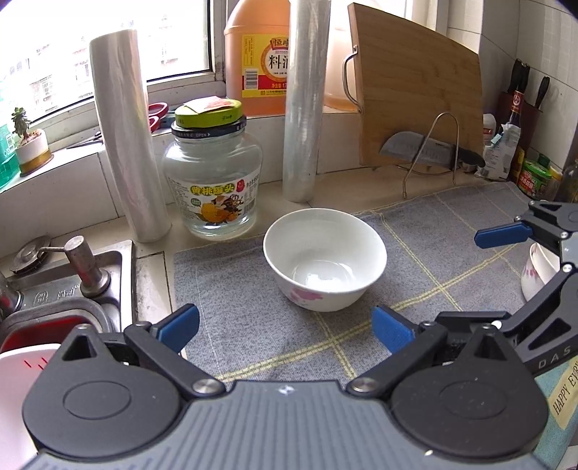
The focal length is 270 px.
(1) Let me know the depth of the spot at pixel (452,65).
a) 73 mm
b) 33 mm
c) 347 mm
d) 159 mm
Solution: c) 347 mm
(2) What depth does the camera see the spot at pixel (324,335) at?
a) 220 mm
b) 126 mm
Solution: a) 220 mm
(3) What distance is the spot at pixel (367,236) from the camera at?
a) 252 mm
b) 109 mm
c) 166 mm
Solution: a) 252 mm
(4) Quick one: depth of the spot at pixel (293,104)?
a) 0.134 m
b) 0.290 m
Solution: b) 0.290 m
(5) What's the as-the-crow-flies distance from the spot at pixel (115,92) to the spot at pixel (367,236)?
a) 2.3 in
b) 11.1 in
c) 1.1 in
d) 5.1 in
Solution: b) 11.1 in
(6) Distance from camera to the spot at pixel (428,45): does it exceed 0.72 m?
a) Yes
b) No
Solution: b) No
